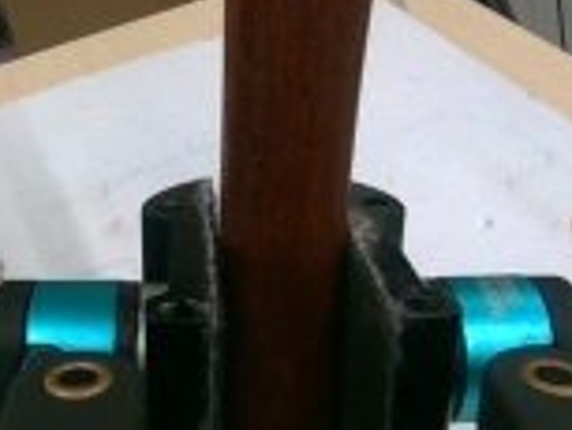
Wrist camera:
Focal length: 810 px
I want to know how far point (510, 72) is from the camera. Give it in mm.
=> 559mm.
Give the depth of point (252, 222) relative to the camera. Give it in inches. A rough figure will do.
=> 3in.
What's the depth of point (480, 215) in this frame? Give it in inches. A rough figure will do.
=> 17in.
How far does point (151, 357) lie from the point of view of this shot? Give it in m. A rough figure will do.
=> 0.08m.
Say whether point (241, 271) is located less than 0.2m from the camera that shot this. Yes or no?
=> Yes.
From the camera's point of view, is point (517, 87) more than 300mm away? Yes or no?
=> Yes.
